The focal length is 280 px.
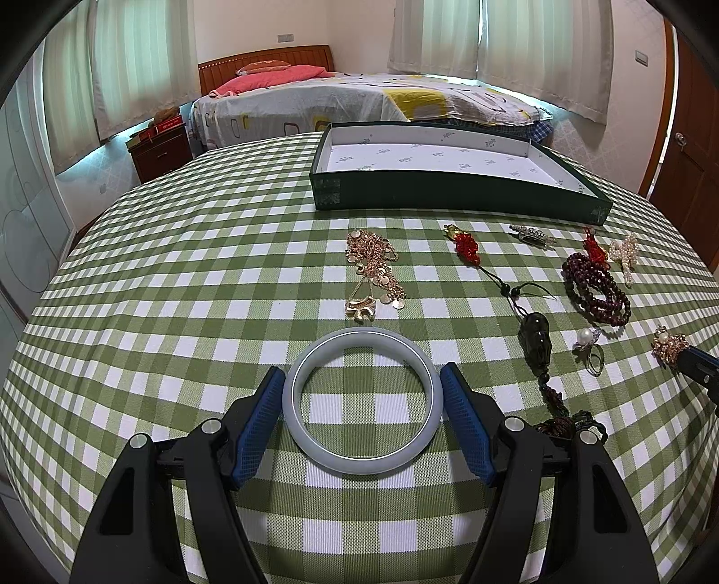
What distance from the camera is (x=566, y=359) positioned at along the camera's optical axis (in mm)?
124

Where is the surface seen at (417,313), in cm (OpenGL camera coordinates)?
(3.0, -0.7, -15.0)

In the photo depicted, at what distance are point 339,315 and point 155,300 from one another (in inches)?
5.50

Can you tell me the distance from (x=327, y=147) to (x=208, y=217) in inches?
6.82

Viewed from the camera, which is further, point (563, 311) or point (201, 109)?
point (201, 109)

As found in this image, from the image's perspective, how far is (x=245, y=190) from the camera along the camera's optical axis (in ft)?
0.880

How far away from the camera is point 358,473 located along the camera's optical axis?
0.300 feet

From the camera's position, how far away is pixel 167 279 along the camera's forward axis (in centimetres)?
17.4

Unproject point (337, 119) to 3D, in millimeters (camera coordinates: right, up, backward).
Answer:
(-68, 475, -608)

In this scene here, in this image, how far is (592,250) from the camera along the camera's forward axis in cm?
18.2

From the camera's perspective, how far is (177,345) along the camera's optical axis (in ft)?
0.443

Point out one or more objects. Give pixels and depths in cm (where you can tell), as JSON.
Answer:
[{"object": "dark carved pendant", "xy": [535, 342], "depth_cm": 12.2}, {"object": "green-and-white checked tablecloth", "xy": [180, 279], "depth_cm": 17.3}, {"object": "pale grey-green bangle", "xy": [362, 400]}, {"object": "pearl ring", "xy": [591, 346]}, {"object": "shallow dark green tray", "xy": [450, 193], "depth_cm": 21.3}, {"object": "small silver clip", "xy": [530, 234], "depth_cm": 19.3}]

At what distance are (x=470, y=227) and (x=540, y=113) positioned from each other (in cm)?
162.6

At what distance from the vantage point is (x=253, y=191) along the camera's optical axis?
0.264 metres

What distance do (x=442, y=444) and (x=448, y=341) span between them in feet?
0.177

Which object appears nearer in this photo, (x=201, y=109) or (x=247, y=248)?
(x=247, y=248)

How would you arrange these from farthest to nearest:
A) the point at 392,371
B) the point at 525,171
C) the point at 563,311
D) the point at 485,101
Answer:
1. the point at 485,101
2. the point at 525,171
3. the point at 563,311
4. the point at 392,371

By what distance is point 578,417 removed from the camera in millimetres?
99
